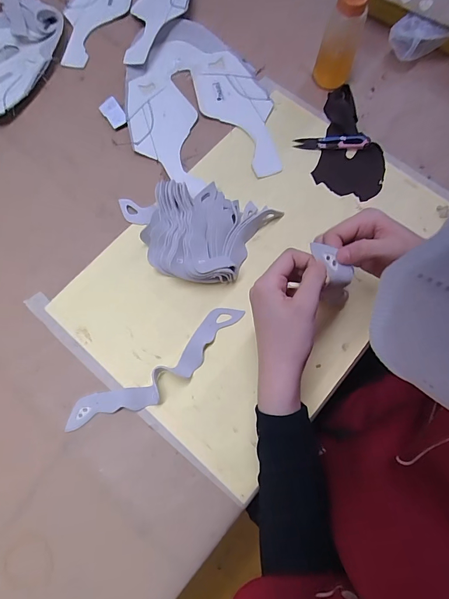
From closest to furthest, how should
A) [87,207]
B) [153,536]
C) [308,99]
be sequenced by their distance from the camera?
[153,536] → [87,207] → [308,99]

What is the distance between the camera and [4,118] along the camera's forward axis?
0.487 metres

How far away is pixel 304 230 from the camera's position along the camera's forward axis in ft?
1.488

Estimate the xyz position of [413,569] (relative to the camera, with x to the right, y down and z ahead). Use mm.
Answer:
(100, 144, 188)

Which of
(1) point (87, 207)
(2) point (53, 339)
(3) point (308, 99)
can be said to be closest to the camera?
(2) point (53, 339)

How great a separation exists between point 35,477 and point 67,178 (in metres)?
0.361

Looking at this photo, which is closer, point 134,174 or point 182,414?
point 182,414

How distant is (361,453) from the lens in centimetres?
37.3

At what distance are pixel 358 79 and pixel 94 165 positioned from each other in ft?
1.313

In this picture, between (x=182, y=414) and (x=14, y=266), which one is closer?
(x=182, y=414)

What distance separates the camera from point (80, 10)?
1.826 ft

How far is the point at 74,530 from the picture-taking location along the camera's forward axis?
0.355m

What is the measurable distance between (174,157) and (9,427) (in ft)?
1.252

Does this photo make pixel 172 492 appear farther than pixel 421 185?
No

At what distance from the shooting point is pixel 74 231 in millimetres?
453

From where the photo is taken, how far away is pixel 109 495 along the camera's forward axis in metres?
0.363

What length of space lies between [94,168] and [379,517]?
19.15 inches

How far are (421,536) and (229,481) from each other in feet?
0.653

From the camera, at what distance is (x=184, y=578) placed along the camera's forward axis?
1.102ft

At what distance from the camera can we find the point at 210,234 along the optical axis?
41.5 centimetres

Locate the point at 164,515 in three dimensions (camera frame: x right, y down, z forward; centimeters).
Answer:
(-6.0, 21.7, 35.5)

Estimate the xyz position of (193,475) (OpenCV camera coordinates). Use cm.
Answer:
(-3.2, 18.2, 36.5)

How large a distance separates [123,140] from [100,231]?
0.135m
